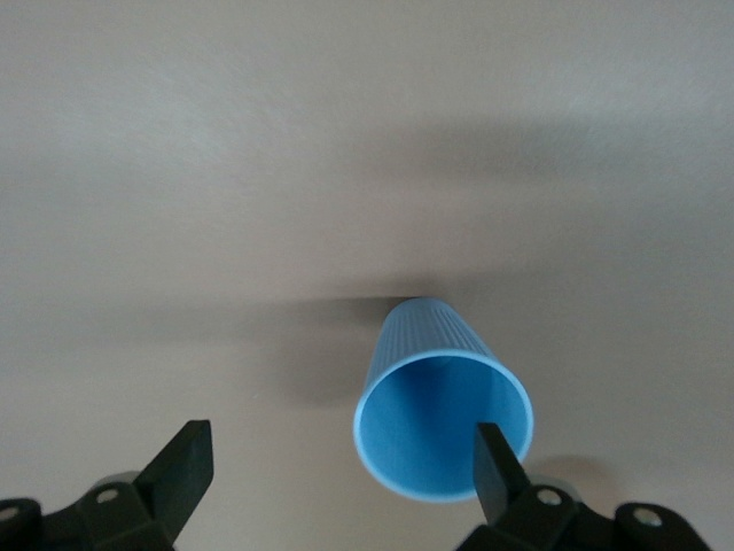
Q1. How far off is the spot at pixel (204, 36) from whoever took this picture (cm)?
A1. ~25.1 centimeters.

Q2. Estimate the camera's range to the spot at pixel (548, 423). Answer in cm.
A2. ~33.2 centimeters.

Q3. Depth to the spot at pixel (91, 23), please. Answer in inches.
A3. ~9.8 inches.

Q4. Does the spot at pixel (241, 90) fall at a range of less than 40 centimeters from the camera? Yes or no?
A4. Yes.

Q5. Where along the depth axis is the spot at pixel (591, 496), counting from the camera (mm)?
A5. ~353 millimeters.

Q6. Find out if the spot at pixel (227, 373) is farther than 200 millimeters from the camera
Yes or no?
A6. Yes.

